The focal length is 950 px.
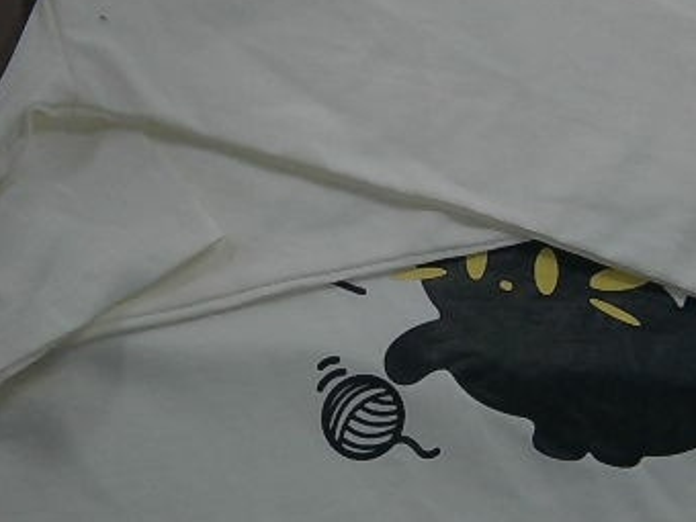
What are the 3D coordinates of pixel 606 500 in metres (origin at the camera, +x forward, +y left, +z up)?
(0.369, -0.101, -0.093)

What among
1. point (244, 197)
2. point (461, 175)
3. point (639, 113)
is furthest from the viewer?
point (639, 113)

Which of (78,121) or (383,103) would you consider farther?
(383,103)

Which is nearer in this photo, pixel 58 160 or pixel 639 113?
pixel 58 160

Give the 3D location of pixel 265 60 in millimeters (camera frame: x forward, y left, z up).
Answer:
(379, 33, 80)

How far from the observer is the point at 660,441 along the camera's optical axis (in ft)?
1.250

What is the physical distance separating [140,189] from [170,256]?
28mm

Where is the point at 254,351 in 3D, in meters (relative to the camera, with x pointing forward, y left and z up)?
(0.348, 0.034, -0.033)

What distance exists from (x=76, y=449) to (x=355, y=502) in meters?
0.100

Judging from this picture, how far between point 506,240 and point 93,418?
0.573 ft

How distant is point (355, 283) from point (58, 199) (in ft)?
0.371

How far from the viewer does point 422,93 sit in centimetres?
39.3

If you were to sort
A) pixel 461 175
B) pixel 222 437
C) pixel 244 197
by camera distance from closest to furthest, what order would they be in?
pixel 222 437 < pixel 244 197 < pixel 461 175

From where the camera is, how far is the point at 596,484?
1.212 feet

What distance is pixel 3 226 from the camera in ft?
1.097

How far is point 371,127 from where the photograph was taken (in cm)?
38.2

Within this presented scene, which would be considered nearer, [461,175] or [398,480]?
[398,480]

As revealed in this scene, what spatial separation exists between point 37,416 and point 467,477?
0.157 m

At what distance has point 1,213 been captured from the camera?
33.7cm

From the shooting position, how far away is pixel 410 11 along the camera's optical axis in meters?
0.404

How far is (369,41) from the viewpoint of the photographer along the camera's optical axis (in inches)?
15.49

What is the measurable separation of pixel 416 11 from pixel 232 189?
0.116 meters

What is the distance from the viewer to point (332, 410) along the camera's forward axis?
1.148 feet
